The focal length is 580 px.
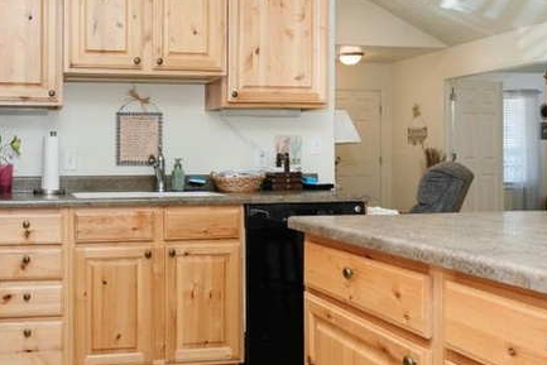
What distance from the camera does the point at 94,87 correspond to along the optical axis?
129 inches

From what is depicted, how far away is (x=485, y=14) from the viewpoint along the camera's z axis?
6498mm

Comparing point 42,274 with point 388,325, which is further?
point 42,274

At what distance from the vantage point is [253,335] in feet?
9.87

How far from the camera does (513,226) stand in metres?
1.70

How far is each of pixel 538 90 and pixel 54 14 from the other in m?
7.36

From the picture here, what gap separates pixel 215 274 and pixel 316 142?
4.24 ft

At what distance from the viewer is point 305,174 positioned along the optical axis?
3.74 m

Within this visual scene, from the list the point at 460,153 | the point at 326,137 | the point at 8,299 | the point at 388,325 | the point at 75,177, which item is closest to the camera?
the point at 388,325

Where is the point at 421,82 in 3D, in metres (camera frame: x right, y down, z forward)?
(1.77, -1.27, 7.90)

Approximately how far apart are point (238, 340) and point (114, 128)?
1.39 meters

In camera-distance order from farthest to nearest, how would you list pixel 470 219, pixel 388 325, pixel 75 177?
pixel 75 177
pixel 470 219
pixel 388 325

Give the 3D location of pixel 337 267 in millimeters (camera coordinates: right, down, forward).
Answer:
(161, 232, 1686)

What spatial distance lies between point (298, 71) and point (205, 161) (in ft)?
2.48

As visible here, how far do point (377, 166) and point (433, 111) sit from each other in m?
1.04

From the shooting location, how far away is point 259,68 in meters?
3.32

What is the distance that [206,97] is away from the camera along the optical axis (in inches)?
139

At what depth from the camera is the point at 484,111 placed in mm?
7747

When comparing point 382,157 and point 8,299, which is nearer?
point 8,299

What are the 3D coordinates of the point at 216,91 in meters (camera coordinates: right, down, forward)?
(-0.34, -0.53, 3.37)

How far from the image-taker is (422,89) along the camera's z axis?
7.87 metres

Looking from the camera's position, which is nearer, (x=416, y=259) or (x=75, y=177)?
(x=416, y=259)

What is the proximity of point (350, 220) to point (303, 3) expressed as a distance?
1956mm
